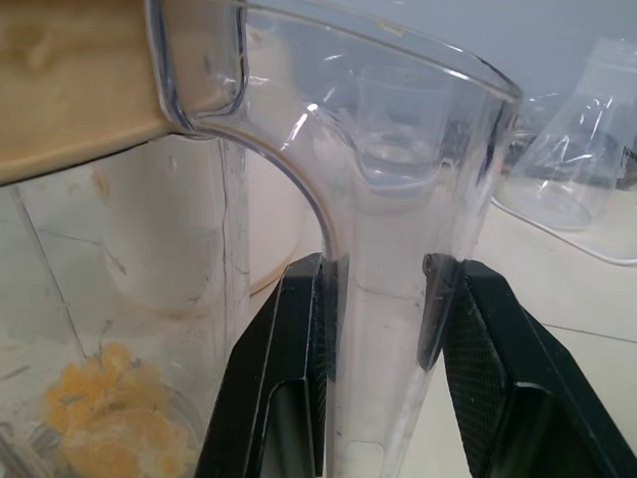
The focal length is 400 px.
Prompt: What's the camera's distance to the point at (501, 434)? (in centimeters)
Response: Approx. 6.2 centimeters.

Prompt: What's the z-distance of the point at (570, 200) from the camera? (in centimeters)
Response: Approx. 43.3 centimeters.

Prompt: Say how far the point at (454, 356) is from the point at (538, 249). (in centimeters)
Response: Approx. 34.1 centimeters.

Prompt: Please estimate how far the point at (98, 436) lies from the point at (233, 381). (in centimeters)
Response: Approx. 10.0 centimeters.

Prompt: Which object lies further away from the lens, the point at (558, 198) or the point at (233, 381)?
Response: The point at (558, 198).

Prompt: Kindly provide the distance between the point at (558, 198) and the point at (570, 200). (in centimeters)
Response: Approx. 1.3 centimeters.

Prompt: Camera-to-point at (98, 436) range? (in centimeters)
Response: Approx. 13.0 centimeters.

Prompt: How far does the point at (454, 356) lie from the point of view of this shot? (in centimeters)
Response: Approx. 7.7 centimeters.

